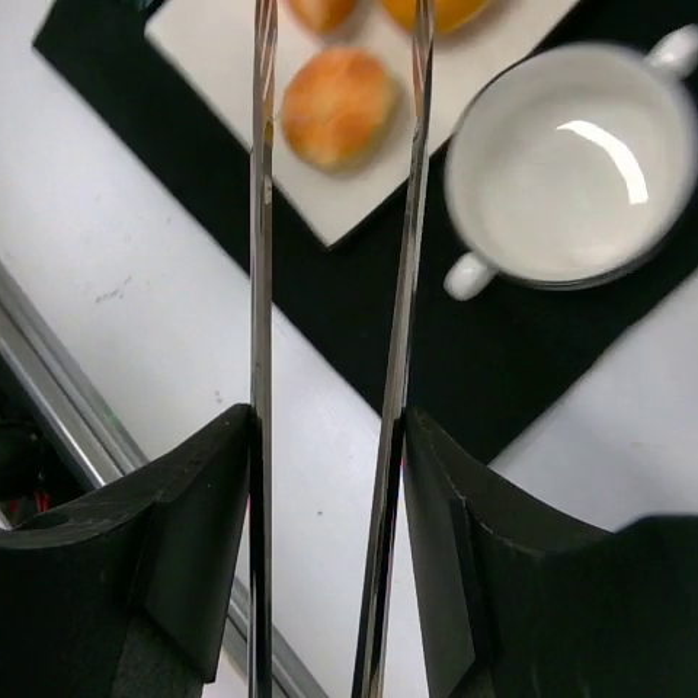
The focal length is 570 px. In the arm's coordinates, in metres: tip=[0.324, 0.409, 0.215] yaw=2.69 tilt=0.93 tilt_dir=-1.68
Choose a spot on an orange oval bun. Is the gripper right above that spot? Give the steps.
Orange oval bun: at (338, 105)
Going straight down, the gripper lands at: (477, 374)
Offset right in the picture: about -0.063 m
Offset up in the picture: about 0.142 m
Picture right, in the arm's axes = (cos(yaw), sin(yaw)) = (cos(2.69), sin(2.69)) = (-0.900, 0.436)
Picture up, in the arm's axes = (-sin(yaw), cos(yaw)) = (-0.436, -0.900)
Move = offset right * picture right + offset up * picture up = -0.063 * (-0.900, 0.436) + 0.142 * (-0.436, -0.900) = (-0.005, -0.155) m
New position = tip + move = (0.324, 0.409) + (-0.005, -0.155) = (0.319, 0.254) m
Distance to move = sqrt((-0.005)^2 + (-0.155)^2) = 0.155 m
Lined up (within 0.02 m)? 0.155 >= 0.02, so no
